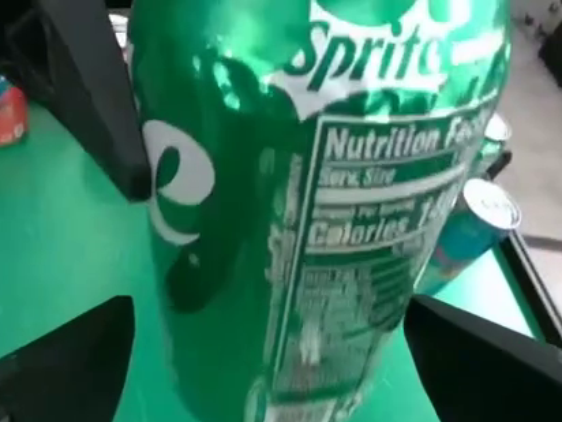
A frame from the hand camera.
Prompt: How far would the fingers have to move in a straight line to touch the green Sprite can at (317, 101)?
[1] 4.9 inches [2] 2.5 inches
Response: 2

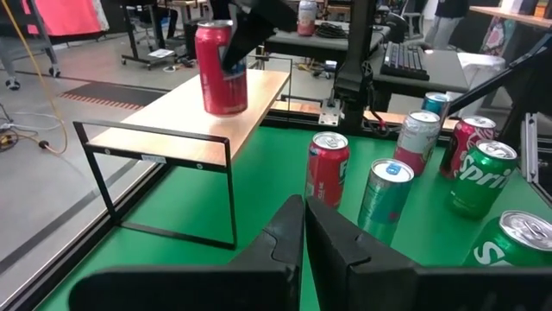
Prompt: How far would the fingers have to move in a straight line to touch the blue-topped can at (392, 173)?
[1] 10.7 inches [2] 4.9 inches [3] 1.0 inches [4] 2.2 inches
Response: 1

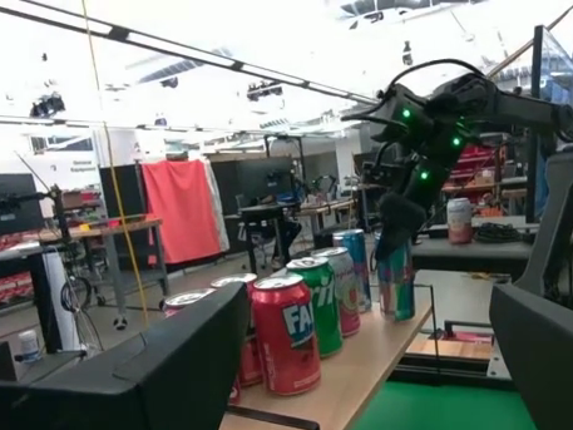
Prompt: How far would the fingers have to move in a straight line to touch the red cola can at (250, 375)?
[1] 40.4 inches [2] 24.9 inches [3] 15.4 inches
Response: 3

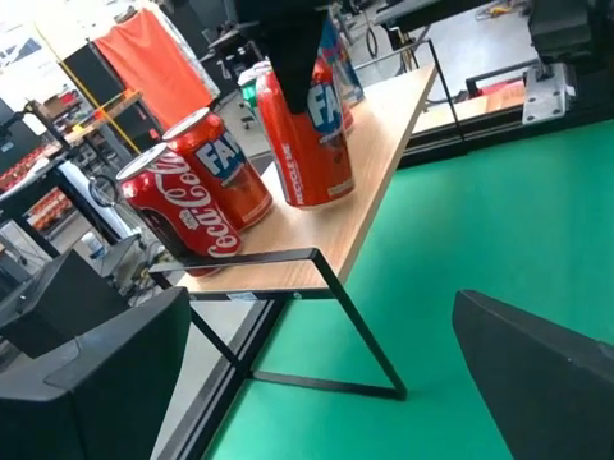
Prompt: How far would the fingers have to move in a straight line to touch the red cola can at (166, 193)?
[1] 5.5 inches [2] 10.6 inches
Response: 2

